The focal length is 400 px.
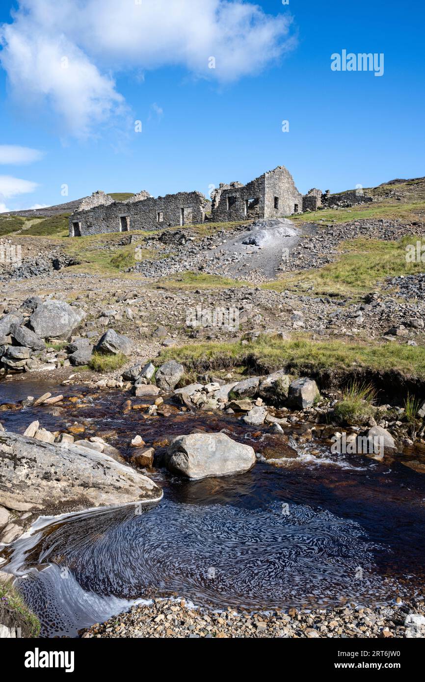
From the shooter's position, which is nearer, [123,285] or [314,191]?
[123,285]

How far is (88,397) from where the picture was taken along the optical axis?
13.4 metres

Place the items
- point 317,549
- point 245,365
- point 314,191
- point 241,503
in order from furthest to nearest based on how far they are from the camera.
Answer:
point 314,191, point 245,365, point 241,503, point 317,549

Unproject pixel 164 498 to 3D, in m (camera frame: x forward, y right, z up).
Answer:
(7.45, -0.90, -2.94)

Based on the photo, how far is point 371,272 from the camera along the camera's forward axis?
84.8 ft

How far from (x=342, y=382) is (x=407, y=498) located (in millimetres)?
5079

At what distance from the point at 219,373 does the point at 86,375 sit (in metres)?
5.30

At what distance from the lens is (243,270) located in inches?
1211

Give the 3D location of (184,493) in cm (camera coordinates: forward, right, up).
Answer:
(762, -54, -292)

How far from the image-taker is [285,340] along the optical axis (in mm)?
15617

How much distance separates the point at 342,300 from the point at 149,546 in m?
18.5

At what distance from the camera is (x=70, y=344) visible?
57.3ft

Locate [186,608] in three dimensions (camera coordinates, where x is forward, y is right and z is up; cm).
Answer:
(468, -31, -314)

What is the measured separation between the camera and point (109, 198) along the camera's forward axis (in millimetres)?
62781

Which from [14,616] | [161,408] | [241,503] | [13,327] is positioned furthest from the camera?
[13,327]

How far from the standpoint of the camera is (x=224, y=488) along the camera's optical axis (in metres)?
7.84

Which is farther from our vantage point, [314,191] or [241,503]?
[314,191]

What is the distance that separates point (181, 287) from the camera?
83.6ft

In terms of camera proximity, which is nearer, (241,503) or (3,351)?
(241,503)

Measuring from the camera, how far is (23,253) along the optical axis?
46719mm

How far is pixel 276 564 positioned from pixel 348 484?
9.57ft

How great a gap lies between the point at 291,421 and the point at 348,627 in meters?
6.79

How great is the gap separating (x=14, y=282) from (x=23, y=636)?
33.3m
